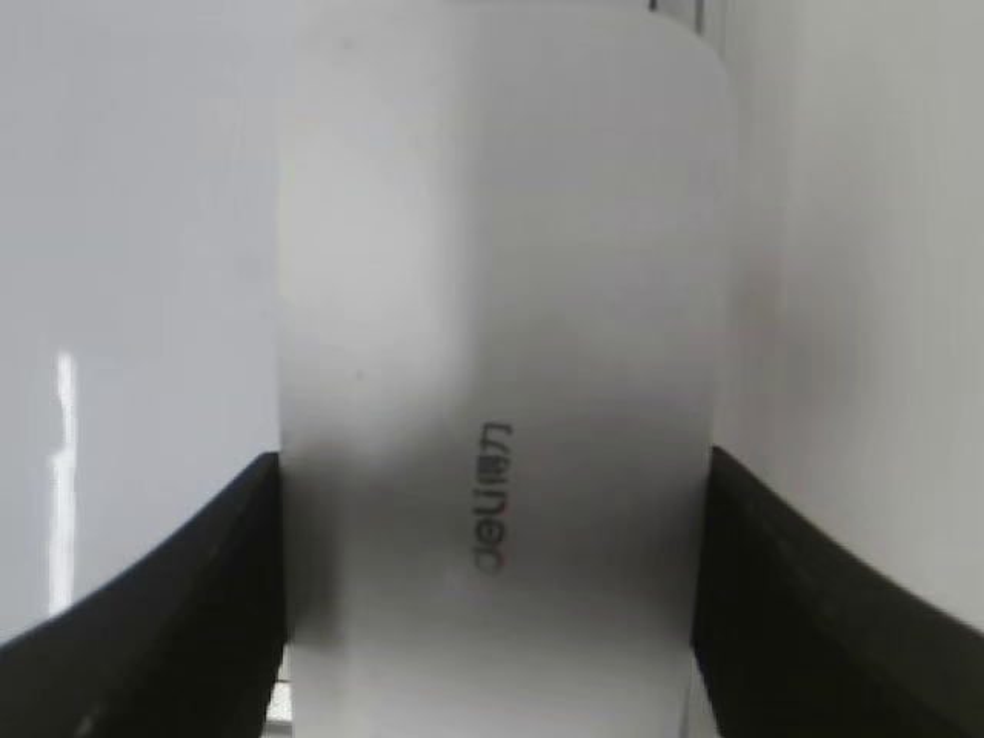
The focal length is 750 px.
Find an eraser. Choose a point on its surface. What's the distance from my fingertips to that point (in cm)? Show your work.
Where the fingertips would meet: pixel (488, 499), depth ≈ 12.1 cm
Eraser: pixel (492, 277), depth ≈ 10.1 cm
Ahead = object depth - fingertip depth = 10.1 - 12.1 = -2.0 cm
Right of the fingertips ≈ 0.1 cm
Down from the fingertips ≈ -3.4 cm
Total distance = √(ahead² + right² + down²) = √((-2.0)² + 0.1² + (-3.4)²) = 3.9 cm
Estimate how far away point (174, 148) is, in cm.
21.5
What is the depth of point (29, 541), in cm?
22.2
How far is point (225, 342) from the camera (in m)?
0.216
